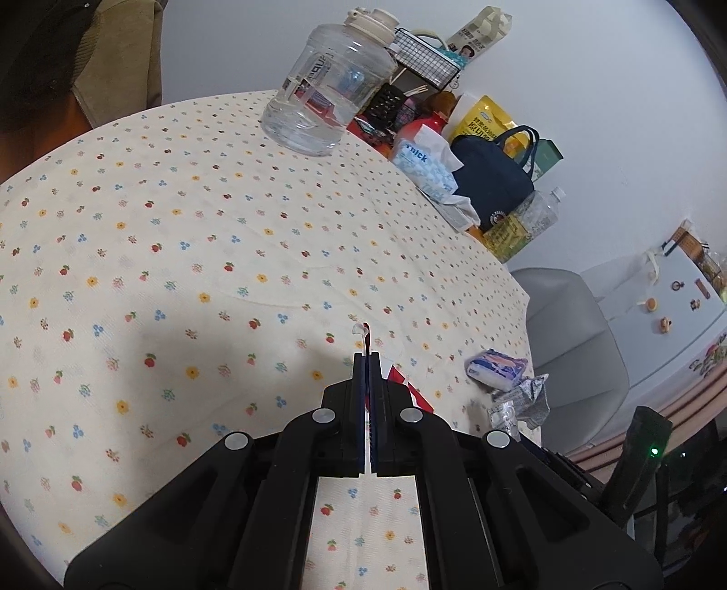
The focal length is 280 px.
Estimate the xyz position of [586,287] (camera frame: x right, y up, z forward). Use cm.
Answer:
(60.4, 1.0, 57.9)

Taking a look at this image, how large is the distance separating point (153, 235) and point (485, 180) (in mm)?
632

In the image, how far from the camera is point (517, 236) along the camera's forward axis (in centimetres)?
54.6

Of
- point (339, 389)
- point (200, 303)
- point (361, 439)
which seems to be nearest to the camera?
point (361, 439)

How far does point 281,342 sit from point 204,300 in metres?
0.057

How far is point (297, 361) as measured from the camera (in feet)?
0.569

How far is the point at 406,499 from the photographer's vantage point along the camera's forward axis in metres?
0.154

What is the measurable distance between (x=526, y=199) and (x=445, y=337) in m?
0.449

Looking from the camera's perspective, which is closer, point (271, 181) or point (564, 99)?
point (271, 181)

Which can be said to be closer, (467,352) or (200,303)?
(200,303)

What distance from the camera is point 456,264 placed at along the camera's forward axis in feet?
1.367

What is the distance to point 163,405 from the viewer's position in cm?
10.7

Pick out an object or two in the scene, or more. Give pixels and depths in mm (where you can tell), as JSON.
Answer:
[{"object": "tissue packet", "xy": [498, 368], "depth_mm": 254}, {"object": "carton", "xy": [420, 401]}]

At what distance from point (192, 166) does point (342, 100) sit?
200 millimetres

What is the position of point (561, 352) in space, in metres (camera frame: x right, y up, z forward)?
(0.496, -0.154, 0.559)

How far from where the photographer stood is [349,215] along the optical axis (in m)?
0.308

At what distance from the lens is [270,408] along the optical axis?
145 millimetres

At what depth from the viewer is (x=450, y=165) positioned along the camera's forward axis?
49.8 cm
